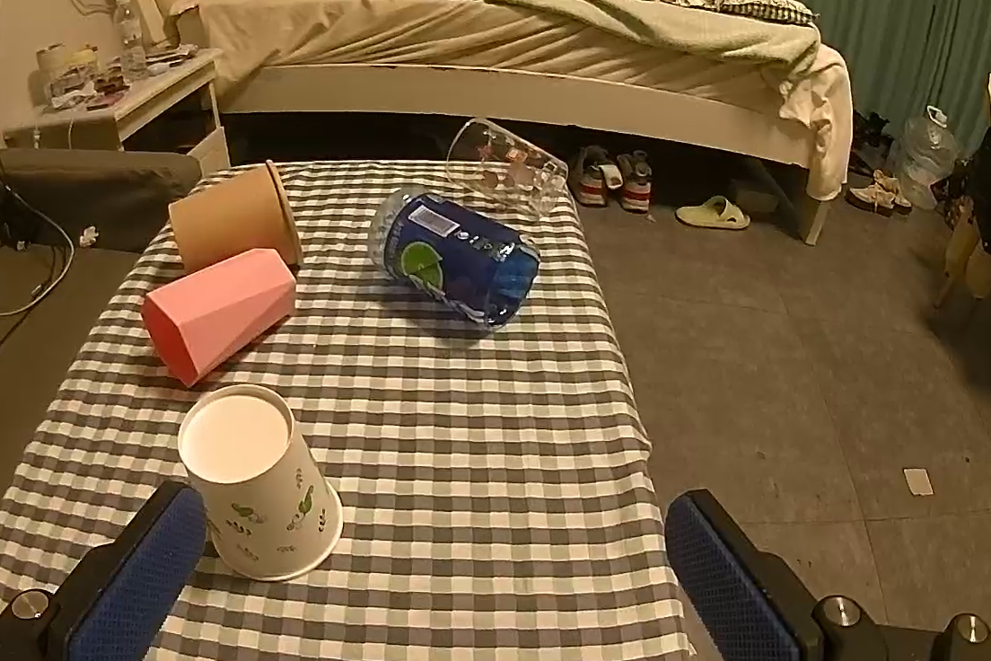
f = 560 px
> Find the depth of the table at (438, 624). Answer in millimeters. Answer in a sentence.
The table at (438, 624) sits 235 millimeters from the camera.
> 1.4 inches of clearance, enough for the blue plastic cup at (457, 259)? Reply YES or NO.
NO.
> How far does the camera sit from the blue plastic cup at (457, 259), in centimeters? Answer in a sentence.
The blue plastic cup at (457, 259) is at a depth of 35.9 centimeters.
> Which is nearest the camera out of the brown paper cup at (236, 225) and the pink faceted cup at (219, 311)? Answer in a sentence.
Weighing the brown paper cup at (236, 225) against the pink faceted cup at (219, 311) for camera distance, the nearer is the pink faceted cup.
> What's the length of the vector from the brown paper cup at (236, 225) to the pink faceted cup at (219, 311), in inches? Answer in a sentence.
Taking depth into account, the brown paper cup at (236, 225) and the pink faceted cup at (219, 311) are 3.3 inches apart.
